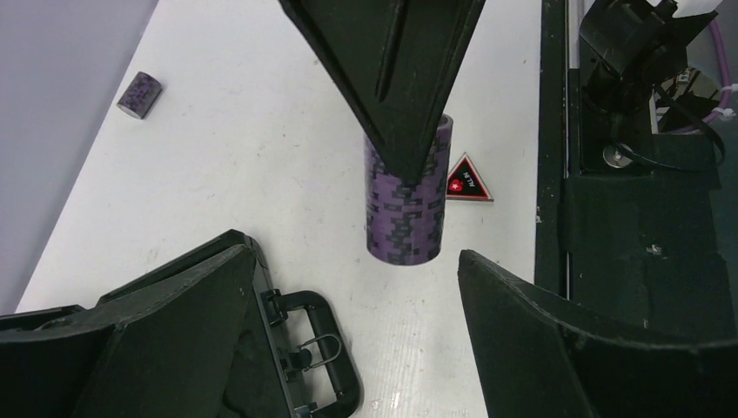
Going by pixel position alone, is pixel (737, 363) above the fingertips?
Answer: No.
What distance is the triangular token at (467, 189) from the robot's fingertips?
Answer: The triangular token at (467, 189) is 318 millimeters away.
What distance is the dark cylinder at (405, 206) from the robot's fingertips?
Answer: The dark cylinder at (405, 206) is 36 millimeters away.
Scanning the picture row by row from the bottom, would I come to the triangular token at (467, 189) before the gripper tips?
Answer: No.
